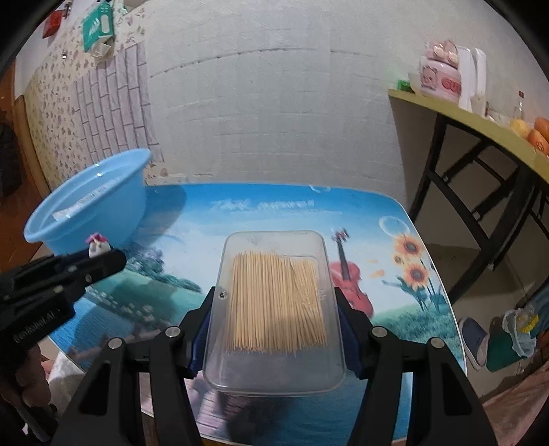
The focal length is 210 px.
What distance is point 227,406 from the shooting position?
0.364ft

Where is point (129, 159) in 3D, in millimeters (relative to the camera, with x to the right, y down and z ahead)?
(-273, -141, 303)

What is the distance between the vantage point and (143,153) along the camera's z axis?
27.2 centimetres

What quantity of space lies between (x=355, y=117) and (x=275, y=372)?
0.745 meters

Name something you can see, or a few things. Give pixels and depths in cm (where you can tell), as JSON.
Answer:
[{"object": "yellow shelf", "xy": [478, 119]}, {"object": "white brick-pattern wall", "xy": [274, 103], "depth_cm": 61.2}, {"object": "clear toothpick box", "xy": [274, 309]}]

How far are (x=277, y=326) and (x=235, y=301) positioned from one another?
0.082 ft

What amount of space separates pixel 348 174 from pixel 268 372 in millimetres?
783

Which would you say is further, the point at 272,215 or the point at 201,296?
the point at 272,215

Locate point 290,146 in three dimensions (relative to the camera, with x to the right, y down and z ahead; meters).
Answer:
(0.054, -0.322, 0.714)

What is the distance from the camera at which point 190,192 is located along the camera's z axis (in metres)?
0.348

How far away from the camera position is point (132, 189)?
223 mm

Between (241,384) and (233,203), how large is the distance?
270mm

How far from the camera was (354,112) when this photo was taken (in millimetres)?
585

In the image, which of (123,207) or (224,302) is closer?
(224,302)

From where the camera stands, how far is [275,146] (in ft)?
2.370

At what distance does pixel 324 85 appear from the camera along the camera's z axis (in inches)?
21.37

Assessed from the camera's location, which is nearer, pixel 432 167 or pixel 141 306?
pixel 141 306

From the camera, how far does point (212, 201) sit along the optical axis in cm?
32.2
